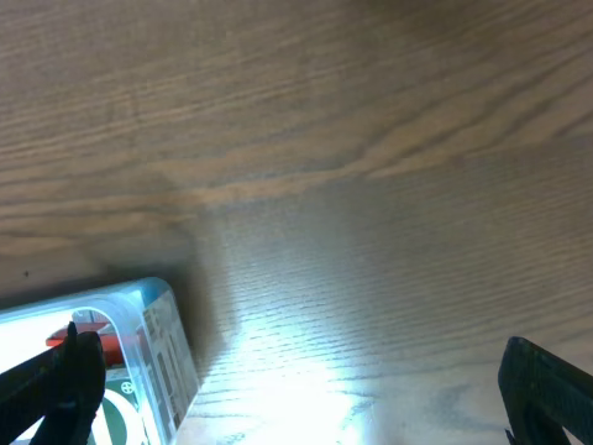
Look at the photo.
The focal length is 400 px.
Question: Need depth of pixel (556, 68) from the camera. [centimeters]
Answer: I'd say 29.0 cm.

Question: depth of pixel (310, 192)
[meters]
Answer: About 0.317 m from the camera.

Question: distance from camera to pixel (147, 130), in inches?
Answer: Pixel (147, 130) sits about 12.7 in away.

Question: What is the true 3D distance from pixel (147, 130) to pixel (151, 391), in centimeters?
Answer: Straight line: 19.5 cm.

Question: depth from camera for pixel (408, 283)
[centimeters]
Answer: Close to 31.9 cm.

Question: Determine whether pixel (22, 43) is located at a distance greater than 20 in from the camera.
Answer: no

